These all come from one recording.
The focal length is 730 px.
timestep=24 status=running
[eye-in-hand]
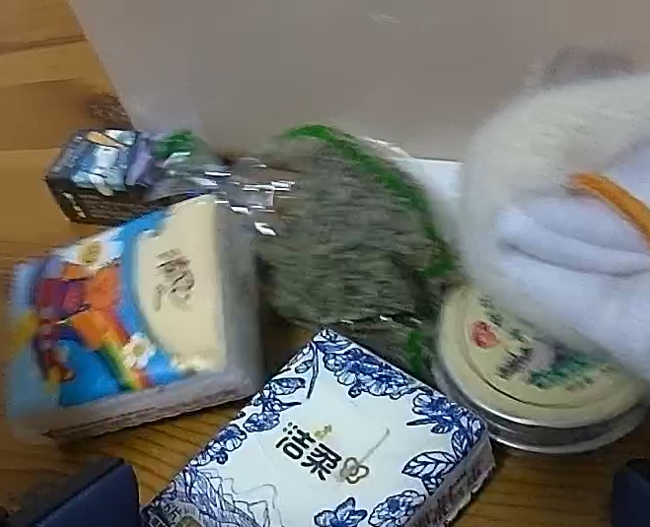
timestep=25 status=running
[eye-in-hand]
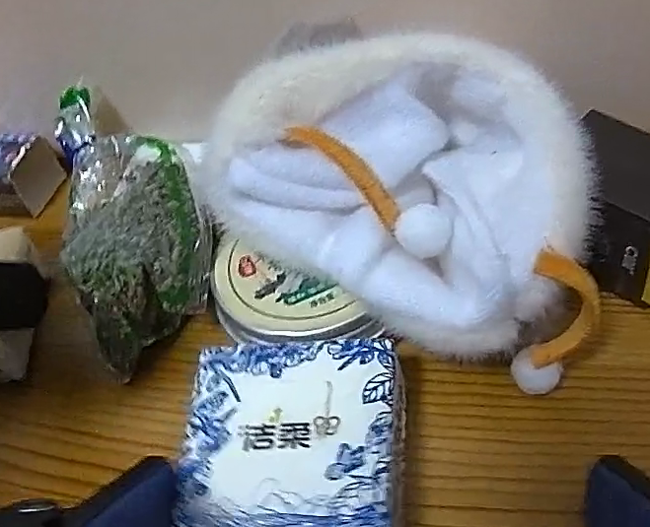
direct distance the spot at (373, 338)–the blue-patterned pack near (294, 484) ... 56 mm.
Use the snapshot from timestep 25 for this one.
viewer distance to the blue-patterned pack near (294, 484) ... 130 mm.
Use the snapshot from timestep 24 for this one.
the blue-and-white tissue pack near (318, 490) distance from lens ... 126 mm.
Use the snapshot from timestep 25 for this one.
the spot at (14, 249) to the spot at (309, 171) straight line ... 100 mm.
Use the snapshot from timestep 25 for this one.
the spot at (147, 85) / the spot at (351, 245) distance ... 102 mm.
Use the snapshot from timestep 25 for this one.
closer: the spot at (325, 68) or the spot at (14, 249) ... The spot at (325, 68).
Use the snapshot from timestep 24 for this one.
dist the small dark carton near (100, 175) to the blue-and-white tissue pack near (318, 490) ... 134 mm.
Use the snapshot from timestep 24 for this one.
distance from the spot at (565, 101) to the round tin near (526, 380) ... 59 mm.
